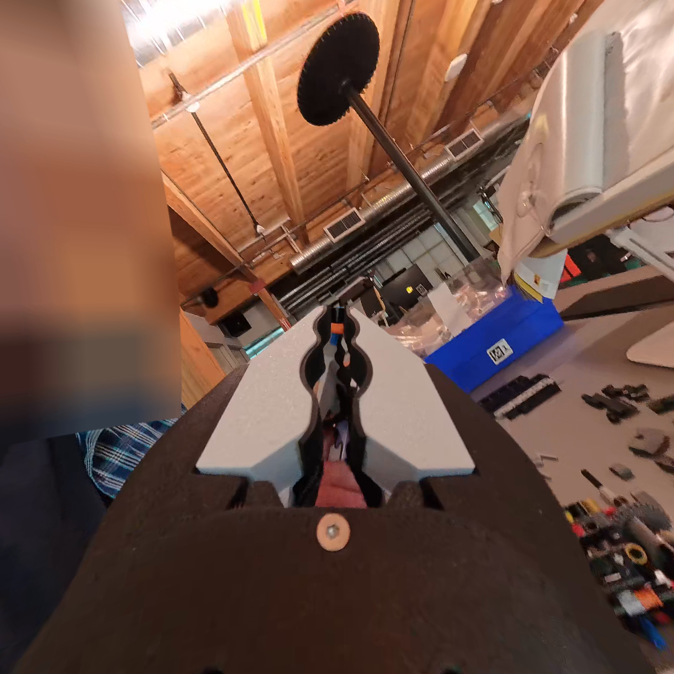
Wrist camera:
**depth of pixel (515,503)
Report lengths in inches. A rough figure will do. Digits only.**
2

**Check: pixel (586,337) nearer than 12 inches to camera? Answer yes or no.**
No

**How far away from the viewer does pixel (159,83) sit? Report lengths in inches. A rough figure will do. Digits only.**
85

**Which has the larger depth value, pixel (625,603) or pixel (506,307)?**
pixel (506,307)

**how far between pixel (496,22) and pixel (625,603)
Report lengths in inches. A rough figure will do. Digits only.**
231

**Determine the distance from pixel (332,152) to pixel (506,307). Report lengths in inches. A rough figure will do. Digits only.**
179

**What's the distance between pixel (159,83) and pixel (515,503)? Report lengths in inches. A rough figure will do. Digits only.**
125

